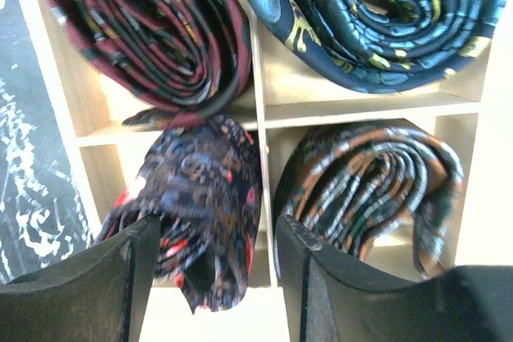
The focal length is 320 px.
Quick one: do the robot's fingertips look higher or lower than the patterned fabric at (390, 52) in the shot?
In the shot, the robot's fingertips appear lower than the patterned fabric at (390, 52).

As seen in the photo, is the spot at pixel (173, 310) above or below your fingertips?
The spot at pixel (173, 310) appears below the fingertips in the photo.

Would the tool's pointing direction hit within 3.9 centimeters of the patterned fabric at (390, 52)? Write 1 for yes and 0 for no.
0

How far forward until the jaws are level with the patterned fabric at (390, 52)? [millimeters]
49 millimeters in the pointing direction.

